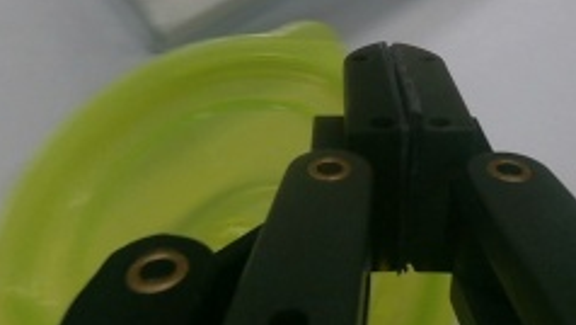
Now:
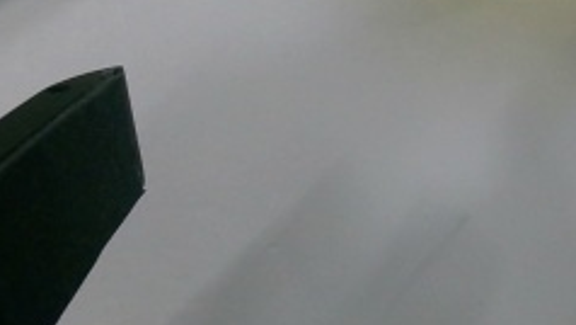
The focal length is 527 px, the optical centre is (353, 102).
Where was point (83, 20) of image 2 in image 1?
hidden
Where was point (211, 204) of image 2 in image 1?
hidden
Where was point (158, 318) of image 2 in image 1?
out of view
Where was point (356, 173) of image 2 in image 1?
out of view
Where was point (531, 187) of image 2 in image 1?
out of view
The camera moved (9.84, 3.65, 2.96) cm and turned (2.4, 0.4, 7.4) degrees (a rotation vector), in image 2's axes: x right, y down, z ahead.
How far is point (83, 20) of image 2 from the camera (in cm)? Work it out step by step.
Same point in image 1: hidden, so can't triangulate
Estimated depth ~ 17.4 cm
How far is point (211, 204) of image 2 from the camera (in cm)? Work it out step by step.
Same point in image 1: hidden, so can't triangulate
Estimated depth ~ 13.7 cm
